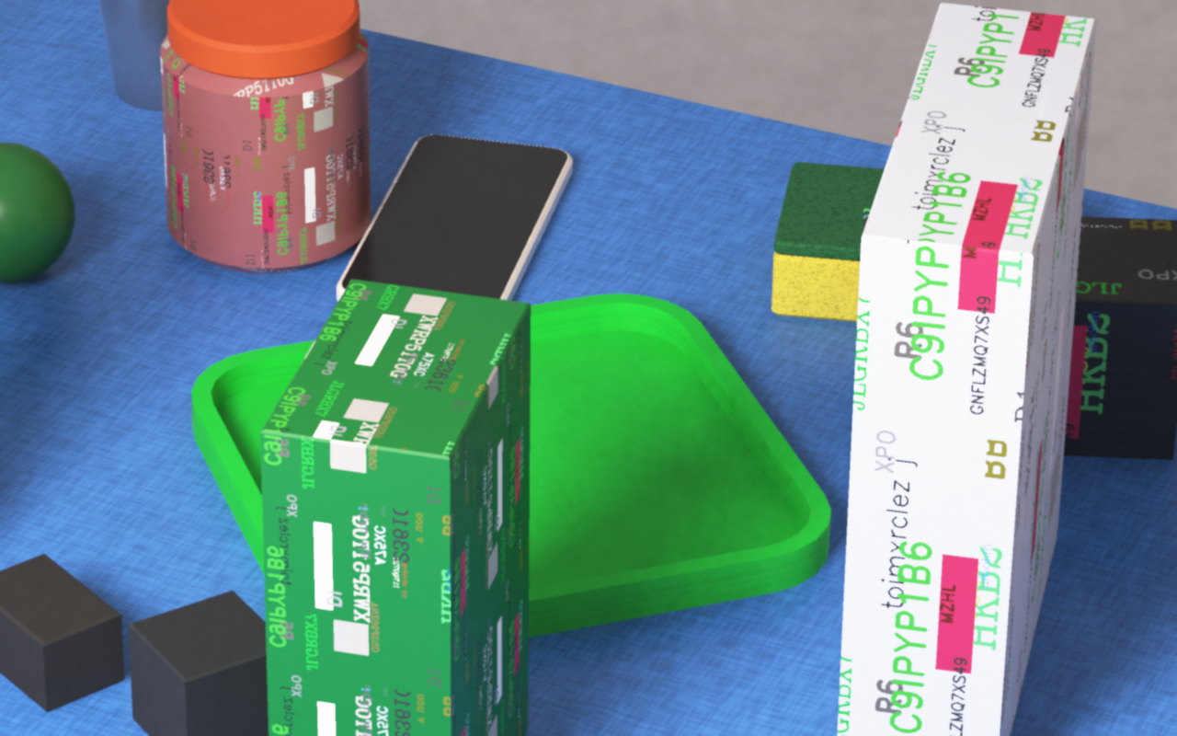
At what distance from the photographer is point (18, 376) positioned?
179.8 centimetres

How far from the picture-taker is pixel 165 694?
1.567 metres

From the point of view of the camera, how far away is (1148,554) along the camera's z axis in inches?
66.89

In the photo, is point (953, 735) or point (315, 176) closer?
point (953, 735)

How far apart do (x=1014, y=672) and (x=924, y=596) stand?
0.072 metres

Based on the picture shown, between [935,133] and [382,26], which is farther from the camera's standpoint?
[382,26]

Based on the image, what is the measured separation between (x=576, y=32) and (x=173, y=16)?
1796 mm

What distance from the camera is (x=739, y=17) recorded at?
3.651 metres

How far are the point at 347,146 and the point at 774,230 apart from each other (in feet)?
0.606

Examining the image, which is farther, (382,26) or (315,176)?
(382,26)

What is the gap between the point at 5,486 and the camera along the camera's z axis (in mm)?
1730

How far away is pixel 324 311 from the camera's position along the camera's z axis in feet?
6.052

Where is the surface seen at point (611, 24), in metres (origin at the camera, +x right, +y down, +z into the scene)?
(0.018, -0.271, 3.637)

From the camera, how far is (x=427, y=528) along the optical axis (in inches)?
56.78

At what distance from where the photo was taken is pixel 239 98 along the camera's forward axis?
182.3cm

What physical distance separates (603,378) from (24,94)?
13.66 inches

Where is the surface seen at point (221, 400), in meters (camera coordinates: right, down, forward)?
(-0.141, 0.013, 1.775)
